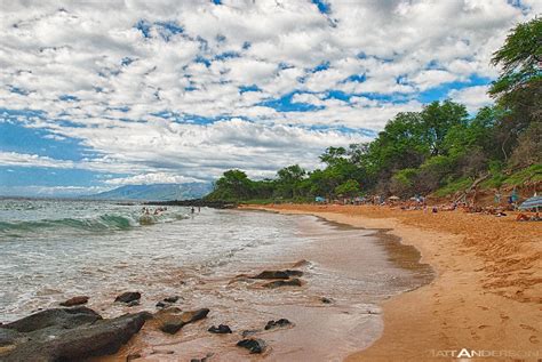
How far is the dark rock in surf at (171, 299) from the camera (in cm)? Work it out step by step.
Endpoints: (163, 300), (179, 298)
Physical span ≈ 33.9 cm
Span in pixels = √((179 - 163)² + (300 - 298)²) = 16 px
Focal length ≈ 350 px
Depth = focal length × physical span / span in pixels = 350 × 33.9 / 16 = 741.6 cm
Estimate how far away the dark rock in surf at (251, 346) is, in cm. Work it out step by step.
Endpoints: (237, 342), (265, 349)
Physical span ≈ 39.5 cm
Span in pixels = √((265 - 237)² + (349 - 342)²) = 29 px
Depth = focal length × physical span / span in pixels = 350 × 39.5 / 29 = 476.7 cm
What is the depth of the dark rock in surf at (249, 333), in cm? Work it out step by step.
Endpoints: (241, 334), (261, 329)
Physical span ≈ 31.5 cm
Span in pixels = √((261 - 241)² + (334 - 329)²) = 21 px
Depth = focal length × physical span / span in pixels = 350 × 31.5 / 21 = 525.0 cm
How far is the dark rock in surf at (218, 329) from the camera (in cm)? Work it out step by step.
Endpoints: (207, 330), (231, 330)
Physical span ≈ 36.8 cm
Span in pixels = 231 - 207 = 24 px
Depth = focal length × physical span / span in pixels = 350 × 36.8 / 24 = 536.7 cm
